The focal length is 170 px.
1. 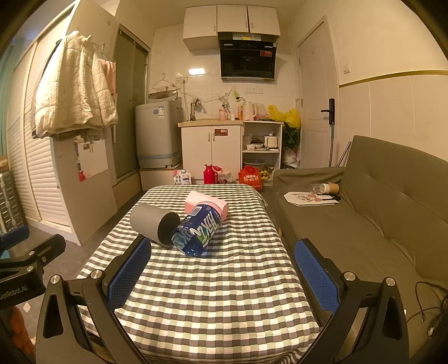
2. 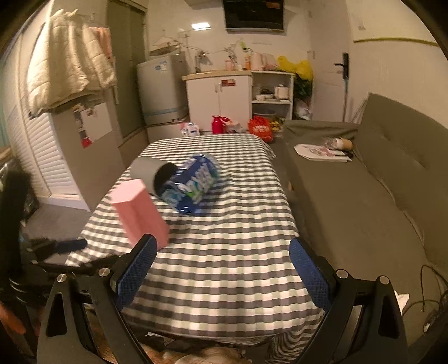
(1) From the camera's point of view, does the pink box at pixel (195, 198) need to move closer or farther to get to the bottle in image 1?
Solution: closer
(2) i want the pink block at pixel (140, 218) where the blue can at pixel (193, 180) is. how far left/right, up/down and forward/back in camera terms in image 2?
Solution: 57 mm right / 50 mm up / 72 mm forward
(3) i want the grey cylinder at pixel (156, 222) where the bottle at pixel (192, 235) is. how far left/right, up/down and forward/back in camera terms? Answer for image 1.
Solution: 76 mm right / 13 mm down / 29 mm back
